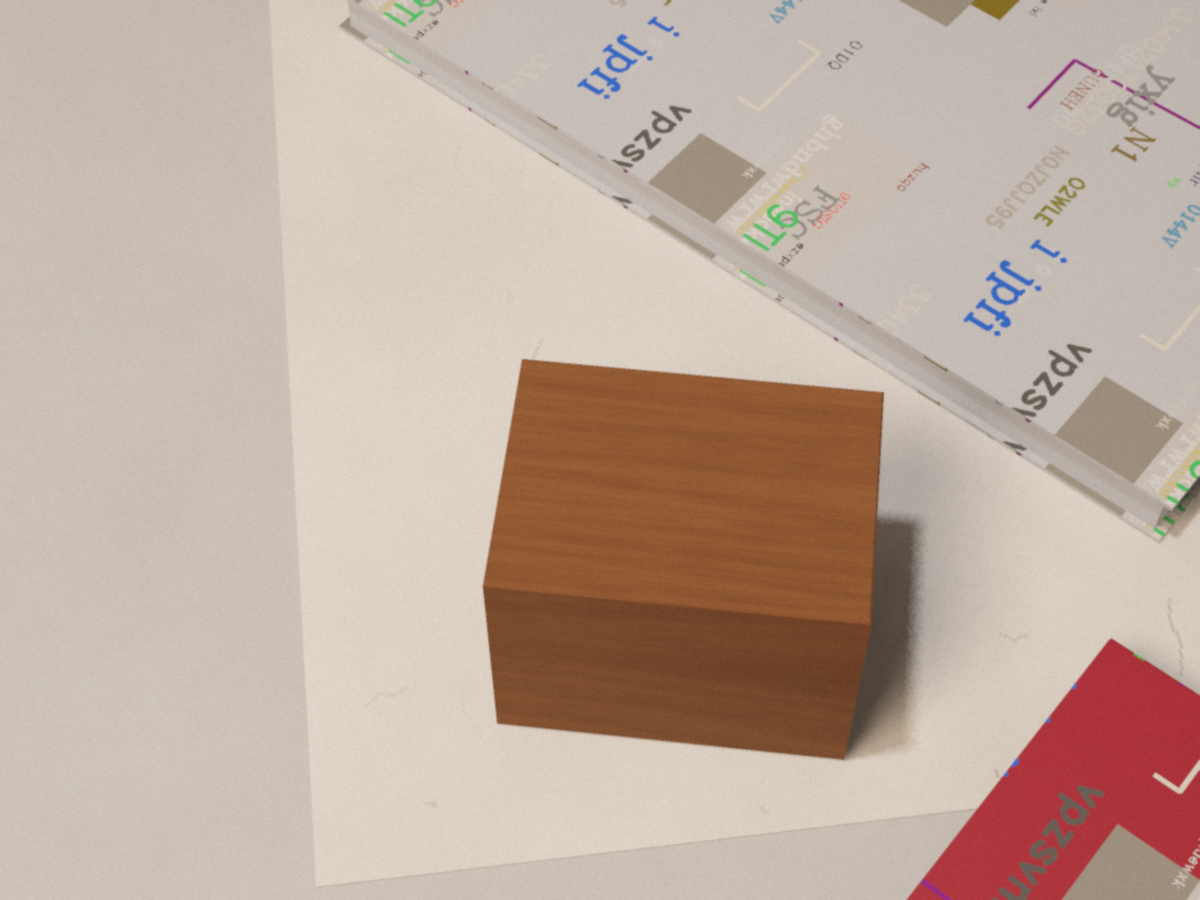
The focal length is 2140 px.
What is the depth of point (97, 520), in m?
0.373
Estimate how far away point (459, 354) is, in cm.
39.3
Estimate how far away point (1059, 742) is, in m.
0.333
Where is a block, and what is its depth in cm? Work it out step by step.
Position in the image: (684, 557)
Endpoints: (491, 537), (873, 577)
Size in pixels = √((873 − 491)² + (577 − 537)²) = 384 px
Physical size ≈ 5.7 cm
Distance from the camera = focal length × physical size / size in pixels = 2140 × 5.7 / 384 = 31.8 cm
